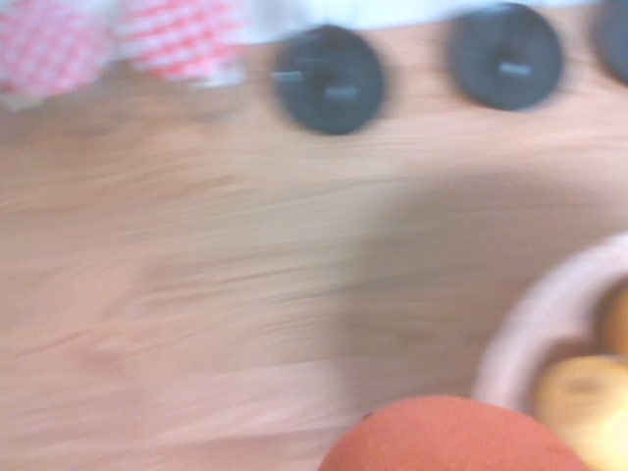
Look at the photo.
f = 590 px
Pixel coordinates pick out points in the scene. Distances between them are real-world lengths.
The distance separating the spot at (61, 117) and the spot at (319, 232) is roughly 20.1 centimeters.
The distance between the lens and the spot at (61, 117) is 42.6 centimeters.
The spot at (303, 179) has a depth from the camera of 41.9 centimeters.
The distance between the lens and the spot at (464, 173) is 41.7 centimeters.
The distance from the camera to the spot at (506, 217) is 41.4 centimeters.
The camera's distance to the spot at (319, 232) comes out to 41.5 centimeters.
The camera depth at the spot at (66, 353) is 41.2 centimeters.
